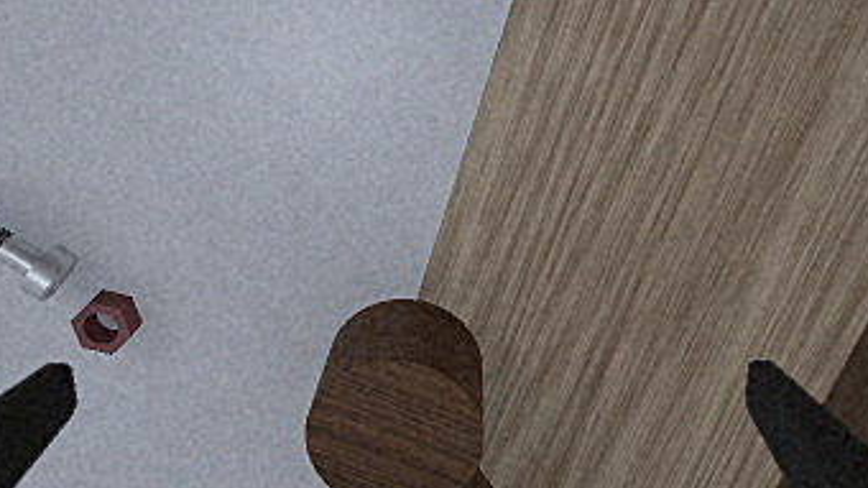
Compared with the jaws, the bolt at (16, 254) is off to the left.
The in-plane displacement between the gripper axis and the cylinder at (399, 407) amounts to 16 millimetres to the left and 86 millimetres down.
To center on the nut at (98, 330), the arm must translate left.
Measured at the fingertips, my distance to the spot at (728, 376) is 221 millimetres.
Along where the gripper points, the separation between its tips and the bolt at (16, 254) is 146 millimetres.
